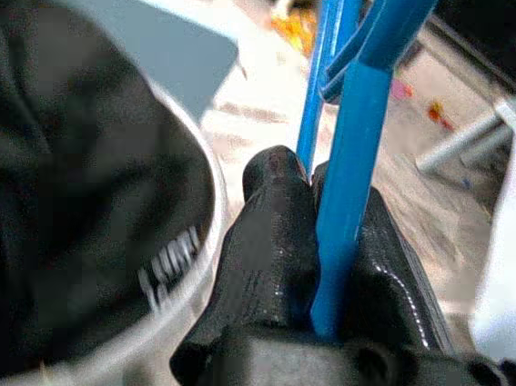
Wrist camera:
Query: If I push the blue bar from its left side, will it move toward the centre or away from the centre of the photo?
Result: away from the centre
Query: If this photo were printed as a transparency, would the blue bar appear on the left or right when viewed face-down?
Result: left
